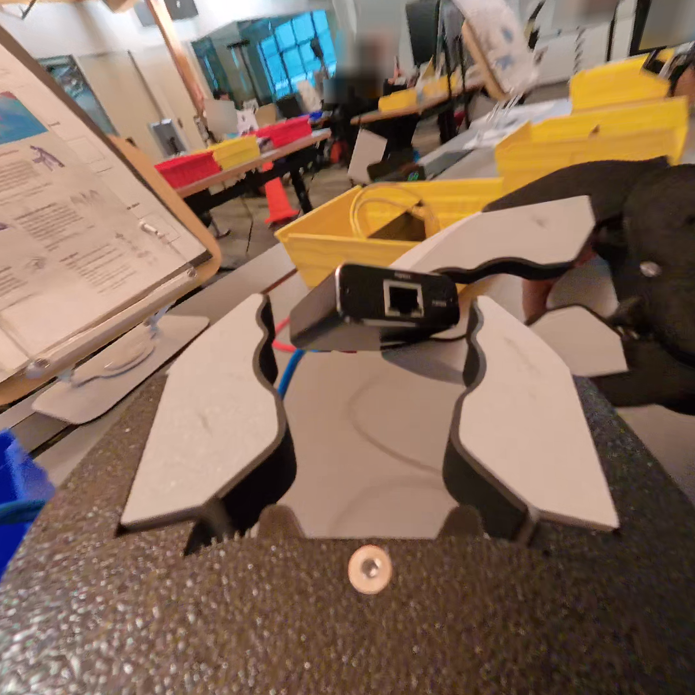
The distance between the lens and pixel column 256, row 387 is 0.086 metres.
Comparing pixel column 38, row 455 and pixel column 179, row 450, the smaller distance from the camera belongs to pixel column 179, row 450.
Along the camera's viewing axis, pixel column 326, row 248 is 0.497 metres out.
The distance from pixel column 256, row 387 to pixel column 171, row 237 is 0.510 metres.
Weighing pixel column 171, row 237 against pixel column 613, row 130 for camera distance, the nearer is pixel column 171, row 237.
